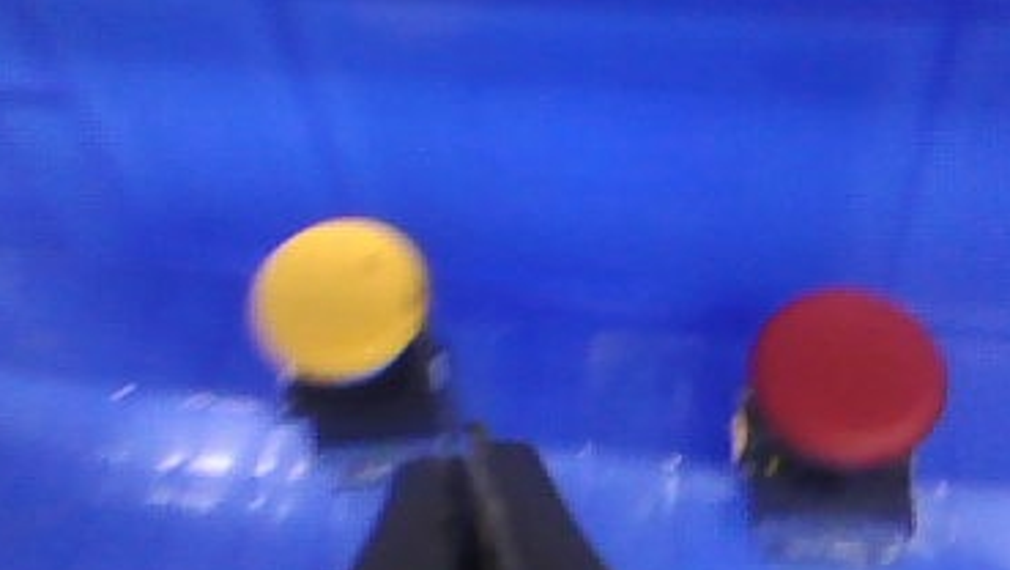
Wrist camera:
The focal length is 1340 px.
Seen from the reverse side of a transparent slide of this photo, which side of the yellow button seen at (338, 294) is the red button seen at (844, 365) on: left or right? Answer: Left
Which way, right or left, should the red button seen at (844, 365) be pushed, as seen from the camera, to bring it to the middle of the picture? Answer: Left
